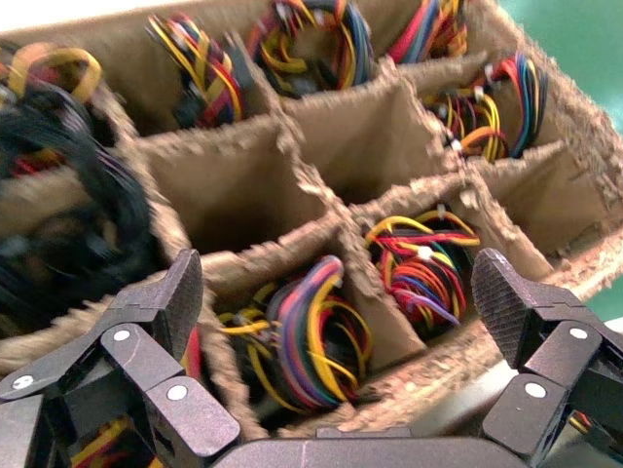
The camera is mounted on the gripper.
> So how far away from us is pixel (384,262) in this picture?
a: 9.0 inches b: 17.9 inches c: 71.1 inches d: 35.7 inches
a
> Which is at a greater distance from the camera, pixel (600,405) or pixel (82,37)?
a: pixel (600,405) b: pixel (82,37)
b
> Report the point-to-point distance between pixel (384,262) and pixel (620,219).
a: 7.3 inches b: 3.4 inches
a
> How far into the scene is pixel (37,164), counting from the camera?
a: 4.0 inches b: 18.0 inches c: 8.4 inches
c
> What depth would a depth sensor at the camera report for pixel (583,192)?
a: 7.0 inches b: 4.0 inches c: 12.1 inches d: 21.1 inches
c
